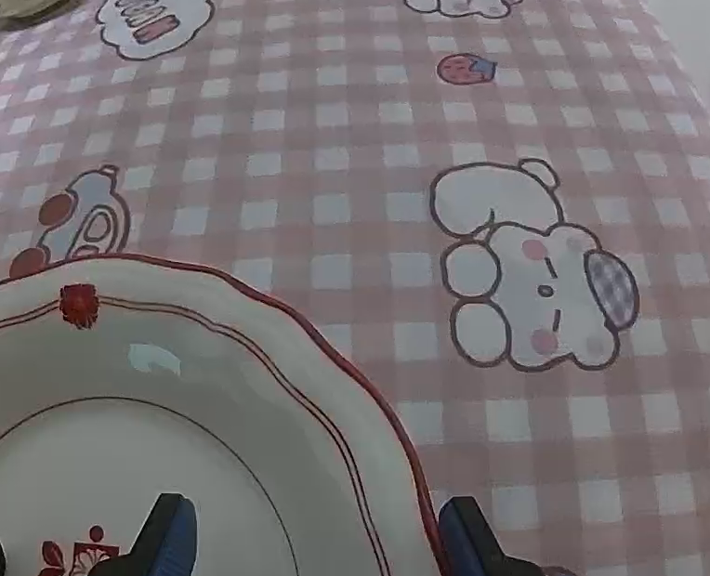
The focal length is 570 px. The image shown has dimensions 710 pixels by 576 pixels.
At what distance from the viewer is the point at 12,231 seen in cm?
19.2

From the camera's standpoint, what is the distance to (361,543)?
9.7 centimetres

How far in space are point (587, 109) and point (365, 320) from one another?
0.13 meters

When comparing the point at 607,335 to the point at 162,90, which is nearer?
the point at 607,335

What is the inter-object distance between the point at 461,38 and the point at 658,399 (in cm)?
17.0

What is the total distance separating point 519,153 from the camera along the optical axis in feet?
0.64

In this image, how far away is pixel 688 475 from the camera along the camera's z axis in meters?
0.14

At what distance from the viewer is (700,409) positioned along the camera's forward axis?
0.14 metres

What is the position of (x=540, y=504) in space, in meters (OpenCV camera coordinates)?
(0.049, 0.054, 0.134)

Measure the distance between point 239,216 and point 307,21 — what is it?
0.12 meters

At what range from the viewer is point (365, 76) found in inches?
8.68

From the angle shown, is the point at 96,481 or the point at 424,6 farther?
the point at 424,6

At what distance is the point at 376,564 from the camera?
94 mm

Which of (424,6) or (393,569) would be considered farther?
(424,6)

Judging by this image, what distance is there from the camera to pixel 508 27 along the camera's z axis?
237 mm

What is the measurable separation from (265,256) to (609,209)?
0.381 ft

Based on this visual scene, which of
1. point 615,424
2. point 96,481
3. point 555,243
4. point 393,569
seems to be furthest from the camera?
point 555,243

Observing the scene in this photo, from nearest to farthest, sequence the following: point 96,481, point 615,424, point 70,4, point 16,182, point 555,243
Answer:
1. point 96,481
2. point 615,424
3. point 555,243
4. point 16,182
5. point 70,4

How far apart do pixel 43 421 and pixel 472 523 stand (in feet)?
0.35

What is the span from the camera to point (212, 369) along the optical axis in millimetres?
120

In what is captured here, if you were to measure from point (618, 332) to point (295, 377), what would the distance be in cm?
10.1

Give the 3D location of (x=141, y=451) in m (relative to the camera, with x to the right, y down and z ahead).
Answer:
(-0.050, 0.038, 0.124)

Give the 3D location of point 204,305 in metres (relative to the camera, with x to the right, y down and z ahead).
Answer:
(-0.033, 0.003, 0.122)
